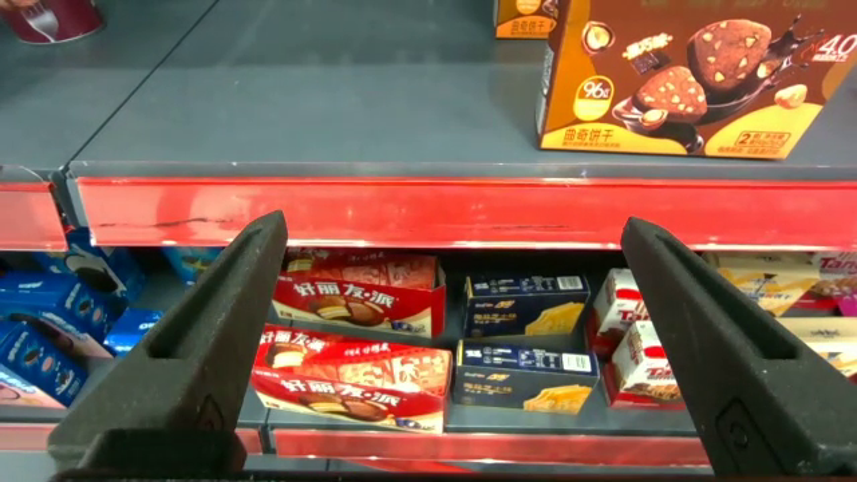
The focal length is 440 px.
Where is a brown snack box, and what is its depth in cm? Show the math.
Pixel: (698, 78)
Opposite edges: (542, 79), (842, 79)
Size in pixels = 842 - 542 = 300 px
Real size: about 14.3 cm
Depth = focal length * real size / size in pixels = 440 * 14.3 / 300 = 21.0 cm
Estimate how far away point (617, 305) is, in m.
0.543
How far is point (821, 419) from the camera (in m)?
0.065
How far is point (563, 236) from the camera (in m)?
0.256
